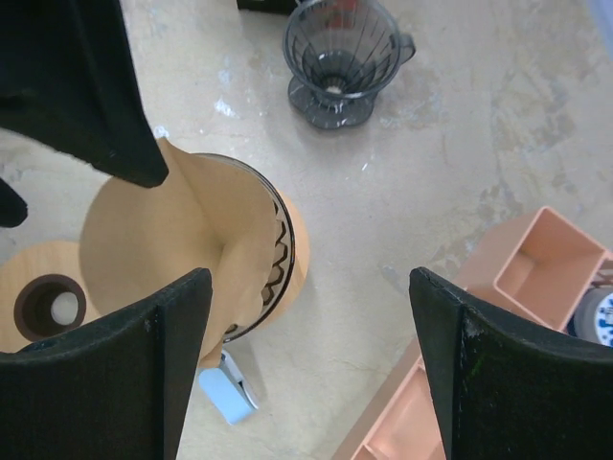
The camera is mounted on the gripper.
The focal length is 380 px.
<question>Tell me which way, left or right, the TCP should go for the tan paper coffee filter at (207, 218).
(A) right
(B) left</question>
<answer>B</answer>
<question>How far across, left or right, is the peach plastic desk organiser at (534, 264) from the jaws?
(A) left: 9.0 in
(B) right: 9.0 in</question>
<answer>B</answer>
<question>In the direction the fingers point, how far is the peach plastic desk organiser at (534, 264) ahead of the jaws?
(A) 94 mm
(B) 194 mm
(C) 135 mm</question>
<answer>C</answer>
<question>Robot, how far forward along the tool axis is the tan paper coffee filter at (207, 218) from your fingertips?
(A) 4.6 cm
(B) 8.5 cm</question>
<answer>B</answer>
